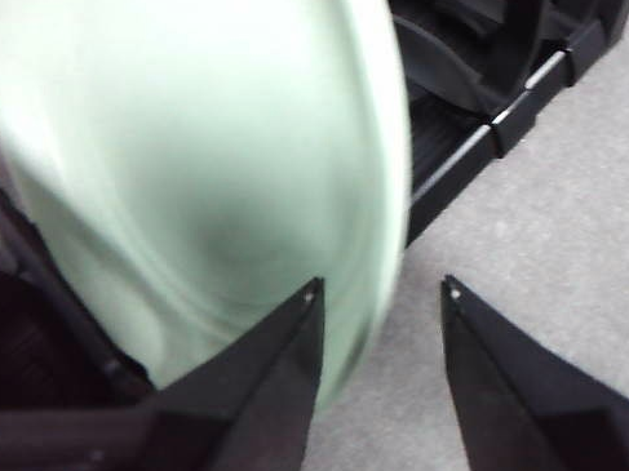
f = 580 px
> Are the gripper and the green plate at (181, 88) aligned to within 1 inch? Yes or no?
no
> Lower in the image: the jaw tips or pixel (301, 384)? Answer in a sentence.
Pixel (301, 384) is lower in the image.
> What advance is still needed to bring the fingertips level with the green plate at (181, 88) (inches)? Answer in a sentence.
The remaining forward travel before the fingers are even with the green plate at (181, 88) is 2.5 inches.
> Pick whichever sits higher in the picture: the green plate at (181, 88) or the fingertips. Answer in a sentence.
The green plate at (181, 88) is higher in the picture.
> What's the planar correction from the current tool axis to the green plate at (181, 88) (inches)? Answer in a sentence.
In the gripper's frame, pointing the fingers straight at the green plate at (181, 88) calls for a shift of 2.4 inches left and 1.4 inches up.
